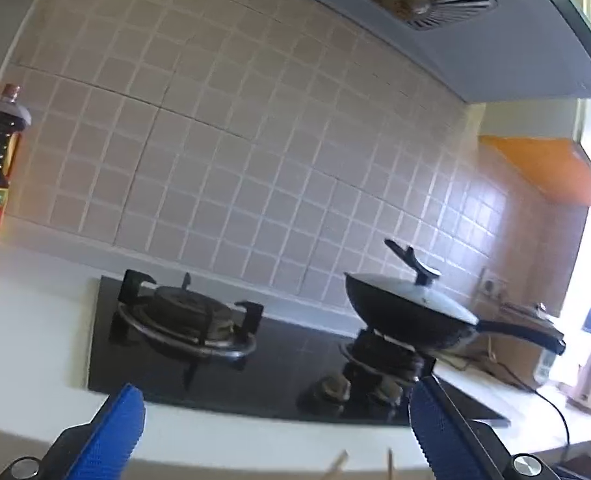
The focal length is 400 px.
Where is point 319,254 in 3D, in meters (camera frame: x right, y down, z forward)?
(0.059, 0.034, 0.973)

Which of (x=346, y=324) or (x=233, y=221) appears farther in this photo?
(x=346, y=324)

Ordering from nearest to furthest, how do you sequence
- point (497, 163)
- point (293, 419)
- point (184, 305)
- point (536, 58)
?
point (293, 419) < point (184, 305) < point (536, 58) < point (497, 163)

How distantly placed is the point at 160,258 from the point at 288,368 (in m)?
0.399

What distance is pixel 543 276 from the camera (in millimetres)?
1342

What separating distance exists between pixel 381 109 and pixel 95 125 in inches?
26.91

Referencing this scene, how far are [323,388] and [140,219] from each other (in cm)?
51.8

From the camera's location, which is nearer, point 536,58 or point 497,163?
point 536,58

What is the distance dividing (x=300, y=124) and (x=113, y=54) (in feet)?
1.458

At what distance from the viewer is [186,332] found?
52.0 cm

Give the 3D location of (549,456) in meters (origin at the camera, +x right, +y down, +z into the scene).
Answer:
(0.485, 0.386, 0.554)

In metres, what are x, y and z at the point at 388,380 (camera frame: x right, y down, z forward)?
(0.138, 0.202, 0.547)

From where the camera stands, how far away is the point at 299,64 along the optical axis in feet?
2.862

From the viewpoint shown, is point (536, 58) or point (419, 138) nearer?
point (536, 58)

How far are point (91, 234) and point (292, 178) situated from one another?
45.9cm

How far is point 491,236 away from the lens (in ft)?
4.086

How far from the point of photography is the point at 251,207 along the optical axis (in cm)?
88.1

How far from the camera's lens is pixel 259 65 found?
0.834m

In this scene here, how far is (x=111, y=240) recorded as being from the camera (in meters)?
0.762

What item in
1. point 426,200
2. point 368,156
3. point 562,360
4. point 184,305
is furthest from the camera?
point 562,360

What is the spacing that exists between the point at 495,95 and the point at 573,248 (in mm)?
707

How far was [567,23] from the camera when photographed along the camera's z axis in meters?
0.562

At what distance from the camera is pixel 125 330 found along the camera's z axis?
472 millimetres
